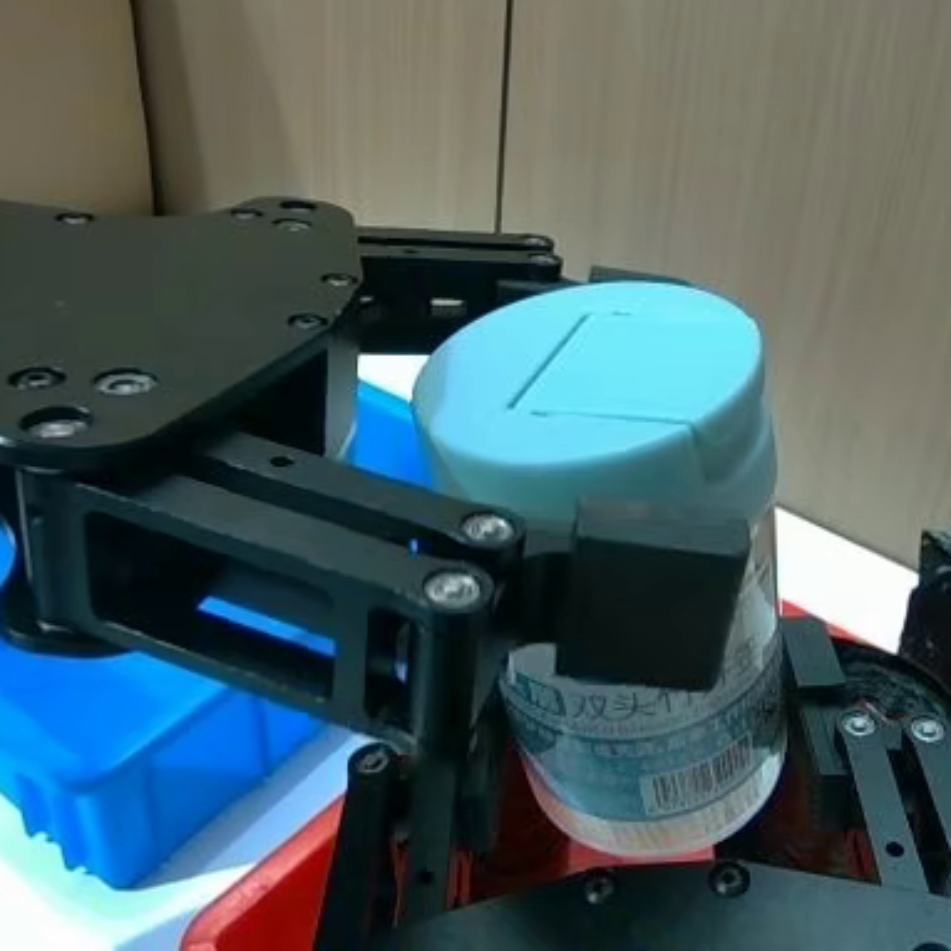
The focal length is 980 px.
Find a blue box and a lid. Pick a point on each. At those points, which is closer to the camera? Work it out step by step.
Blue box: pixel (120, 753), depth: about 30.8 cm
Lid: pixel (617, 391), depth: about 11.6 cm
Compare the depths: 11.6 < 30.8
Answer: lid
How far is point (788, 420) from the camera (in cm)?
57.7
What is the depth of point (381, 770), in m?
0.134
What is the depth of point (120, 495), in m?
0.093
